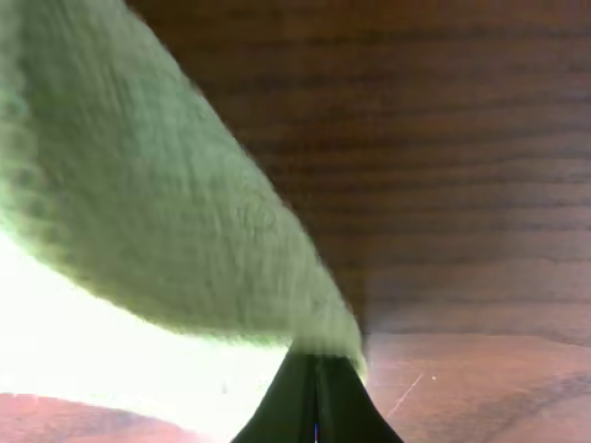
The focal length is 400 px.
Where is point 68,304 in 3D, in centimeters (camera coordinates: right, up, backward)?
(-5.2, -1.9, -9.3)

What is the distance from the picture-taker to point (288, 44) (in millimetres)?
65

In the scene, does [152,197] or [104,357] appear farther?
[104,357]

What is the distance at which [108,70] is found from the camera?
68 mm

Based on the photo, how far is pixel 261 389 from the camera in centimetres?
10.6

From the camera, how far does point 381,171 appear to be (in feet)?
0.245

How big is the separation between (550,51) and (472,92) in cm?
1.3

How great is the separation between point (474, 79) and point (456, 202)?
0.076 feet

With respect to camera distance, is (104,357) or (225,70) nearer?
(225,70)

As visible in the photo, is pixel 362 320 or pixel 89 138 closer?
pixel 89 138

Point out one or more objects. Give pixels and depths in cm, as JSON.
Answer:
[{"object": "cloth", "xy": [131, 211], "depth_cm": 8.1}]

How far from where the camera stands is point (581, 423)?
107mm

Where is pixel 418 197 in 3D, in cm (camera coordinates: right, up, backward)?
(2.4, 0.5, -7.7)

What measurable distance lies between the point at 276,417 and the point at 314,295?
0.034 meters

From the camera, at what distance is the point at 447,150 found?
71 mm

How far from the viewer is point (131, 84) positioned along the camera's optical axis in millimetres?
69

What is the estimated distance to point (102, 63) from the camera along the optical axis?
0.068 m

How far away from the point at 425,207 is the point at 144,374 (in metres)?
0.083
